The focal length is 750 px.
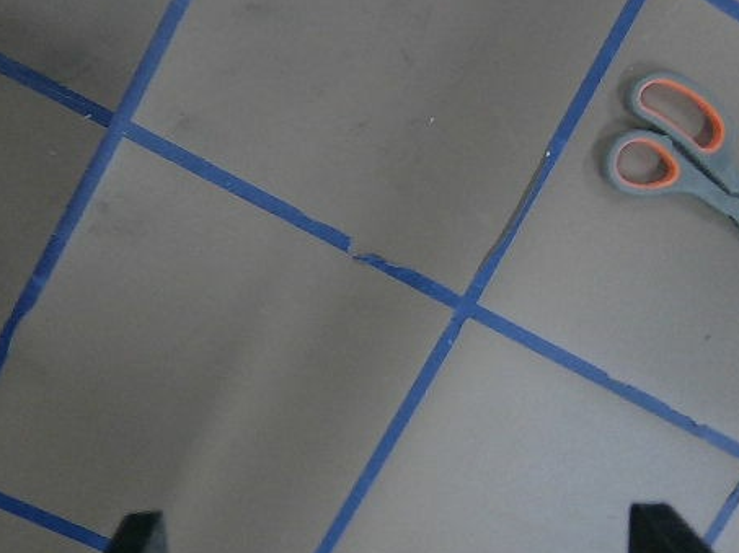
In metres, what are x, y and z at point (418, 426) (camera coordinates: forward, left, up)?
(0.497, -0.032, -0.097)

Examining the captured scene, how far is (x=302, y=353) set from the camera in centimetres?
47.6

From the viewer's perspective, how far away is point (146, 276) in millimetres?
452

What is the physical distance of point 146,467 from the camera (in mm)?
476

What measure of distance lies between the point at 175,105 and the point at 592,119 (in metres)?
0.26

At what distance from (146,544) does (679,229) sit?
442 mm

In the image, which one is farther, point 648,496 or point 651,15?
point 648,496

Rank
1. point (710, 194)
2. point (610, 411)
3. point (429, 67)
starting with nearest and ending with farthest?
point (429, 67) → point (710, 194) → point (610, 411)

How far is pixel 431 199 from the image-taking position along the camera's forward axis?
46.7 cm

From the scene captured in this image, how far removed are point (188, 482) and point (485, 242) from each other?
0.24 m

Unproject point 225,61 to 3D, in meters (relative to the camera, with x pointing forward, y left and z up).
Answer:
(0.433, 0.084, 0.126)

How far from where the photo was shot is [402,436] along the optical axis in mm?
497

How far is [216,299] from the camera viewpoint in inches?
18.14

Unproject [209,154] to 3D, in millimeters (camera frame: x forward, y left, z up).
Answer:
(442, 95, 73)

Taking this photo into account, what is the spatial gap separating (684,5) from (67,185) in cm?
39.0

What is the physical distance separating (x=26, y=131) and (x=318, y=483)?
28.2cm

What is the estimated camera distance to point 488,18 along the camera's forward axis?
1.476ft

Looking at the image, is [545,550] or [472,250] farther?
[545,550]

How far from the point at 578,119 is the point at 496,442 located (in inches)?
8.48

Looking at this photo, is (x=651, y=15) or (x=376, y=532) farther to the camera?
(x=376, y=532)

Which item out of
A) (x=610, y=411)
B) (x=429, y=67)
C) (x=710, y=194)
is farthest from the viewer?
(x=610, y=411)

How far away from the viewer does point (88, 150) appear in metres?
0.43

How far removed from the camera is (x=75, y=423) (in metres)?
0.46
